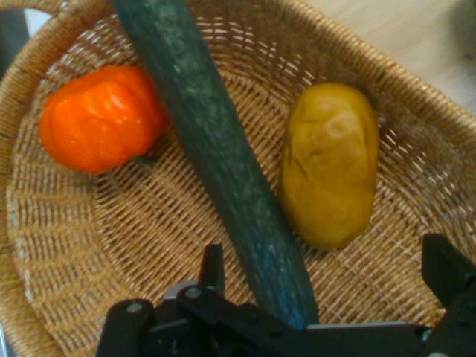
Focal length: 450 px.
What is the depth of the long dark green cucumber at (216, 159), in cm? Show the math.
Real span ≈ 3.5 cm
Opposite edges: (196, 170), (249, 144)
Span in pixels = sqrt((249 - 196)^2 + (170 - 144)^2) = 59 px
Depth = focal length * real span / span in pixels = 450 * 3.5 / 59 = 26.7 cm
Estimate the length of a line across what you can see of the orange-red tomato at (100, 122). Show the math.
Real span ≈ 6.4 cm
Opposite edges: (81, 77), (118, 165)
Span in pixels = sqrt((118 - 81)^2 + (165 - 77)^2) = 95 px
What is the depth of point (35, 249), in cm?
31.6
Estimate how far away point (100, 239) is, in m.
0.337
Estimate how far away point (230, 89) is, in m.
0.318
